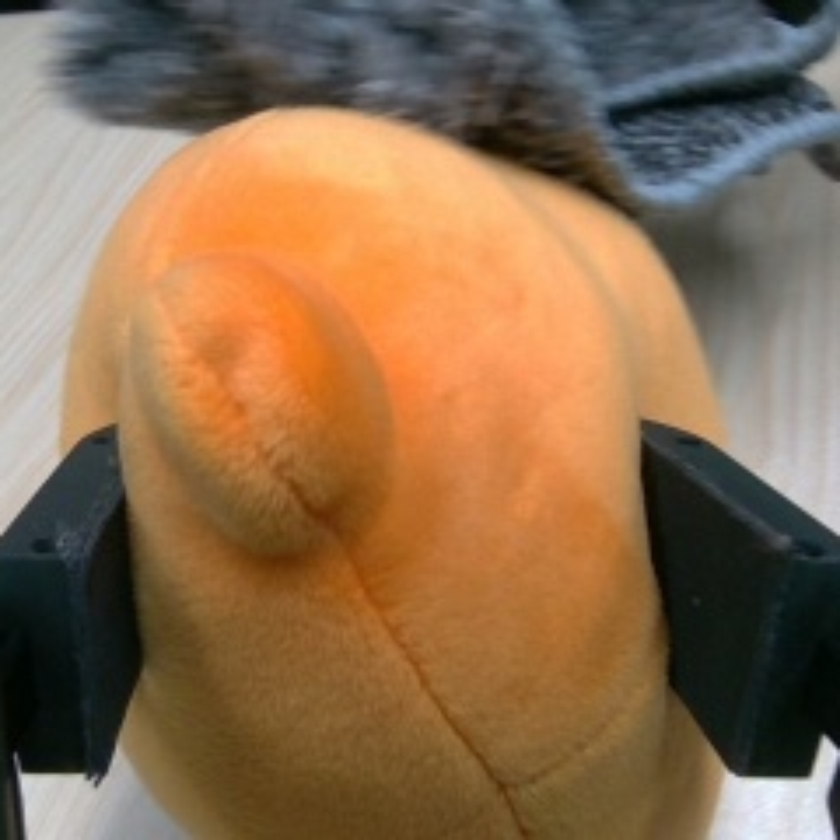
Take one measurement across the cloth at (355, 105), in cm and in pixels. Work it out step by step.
Real size ≈ 15.0 cm
Endpoints: (82, 105), (831, 105)
Apparent size = 831 − 82 = 749 px
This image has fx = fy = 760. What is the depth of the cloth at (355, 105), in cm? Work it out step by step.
Distance from the camera = focal length × real size ÷ apparent size = 760 × 15.0 ÷ 749 = 15.2 cm
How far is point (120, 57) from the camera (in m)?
0.13
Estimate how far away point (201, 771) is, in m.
0.08
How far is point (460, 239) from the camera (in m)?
0.08
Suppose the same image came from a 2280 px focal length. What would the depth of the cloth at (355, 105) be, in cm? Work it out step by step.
Distance from the camera = focal length × real size ÷ apparent size = 2280 × 15.0 ÷ 749 = 45.7 cm
